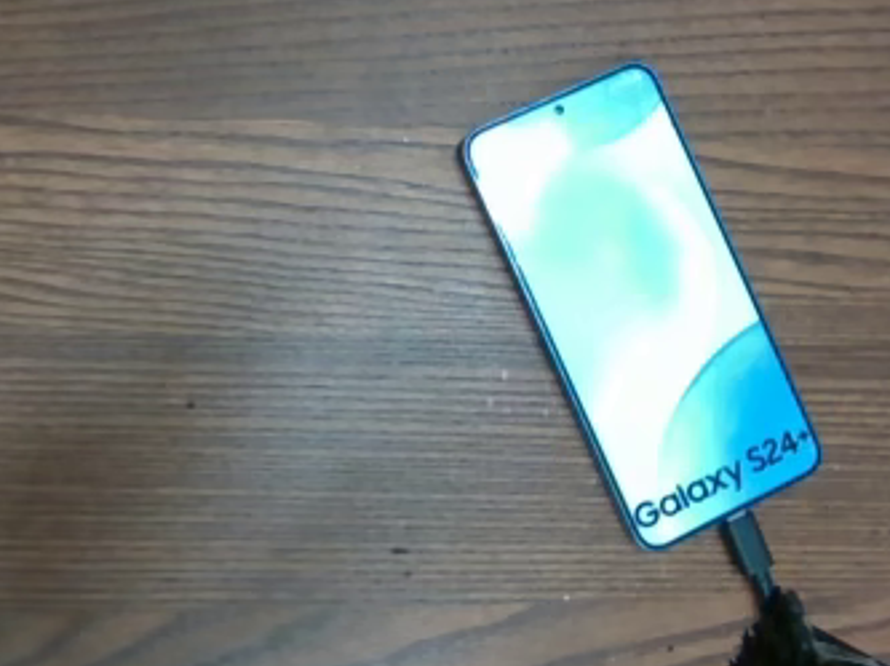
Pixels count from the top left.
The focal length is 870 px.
1. Checking alignment with the charger near <752, 546>: does the arm go left or right?
right
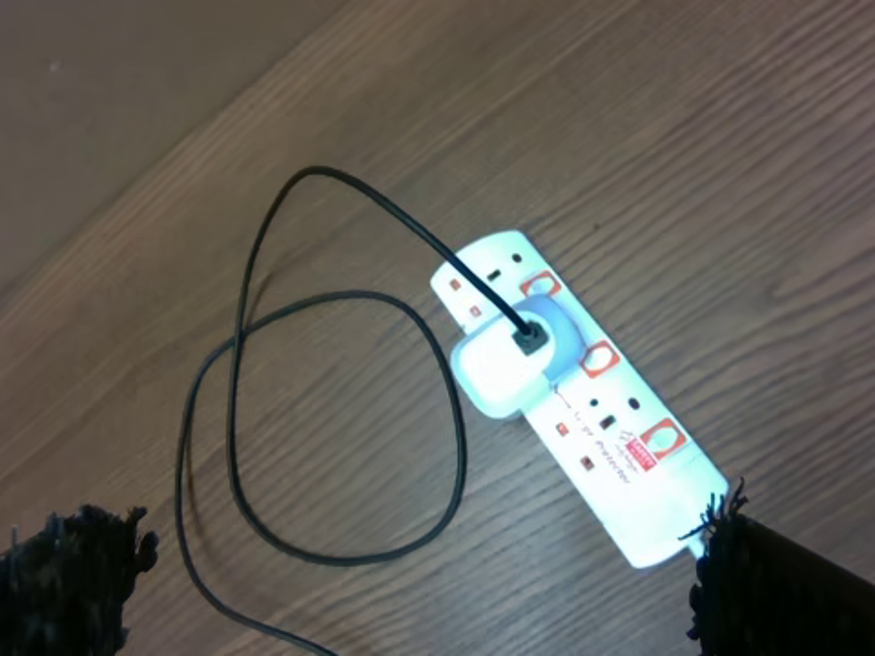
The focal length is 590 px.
2. Checking alignment with the white adapter near <494, 372>: does the arm go left or right?
right
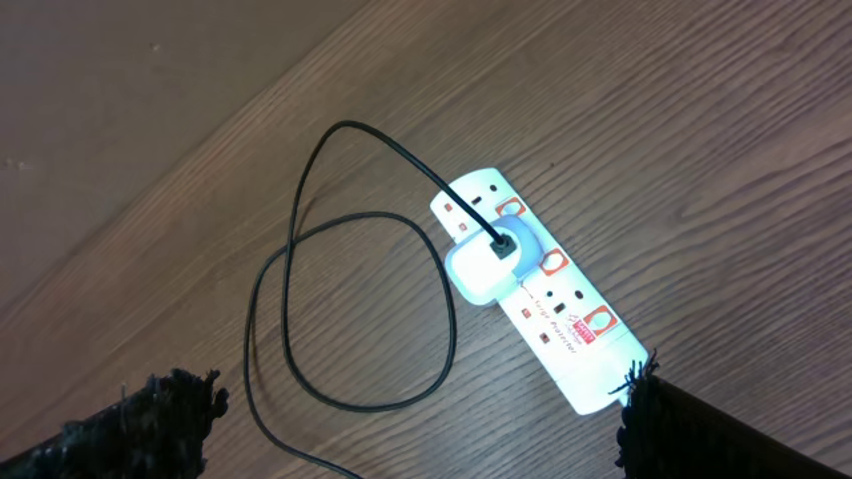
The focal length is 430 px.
3. Checking alignment with the socket near <570, 338>: does the arm go left or right?
right
